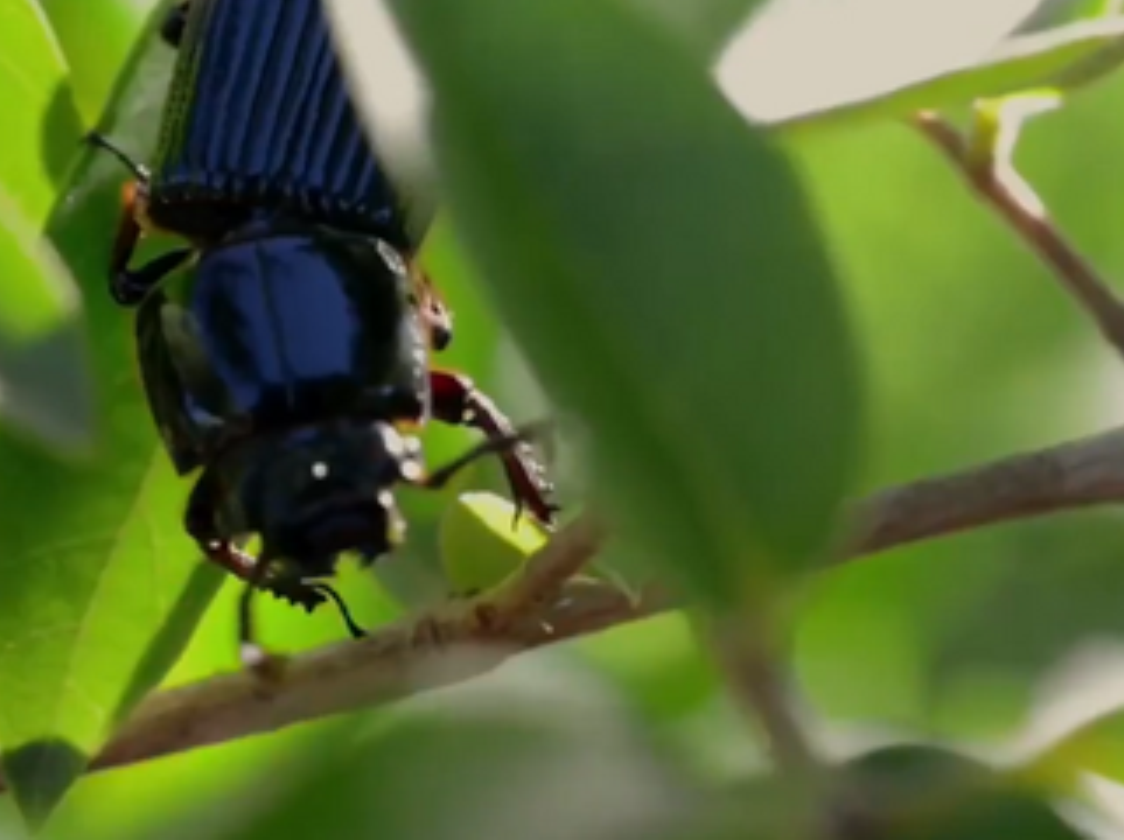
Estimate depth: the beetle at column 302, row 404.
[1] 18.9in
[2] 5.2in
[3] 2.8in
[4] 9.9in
2
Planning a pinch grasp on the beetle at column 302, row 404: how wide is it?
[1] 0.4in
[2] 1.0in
1
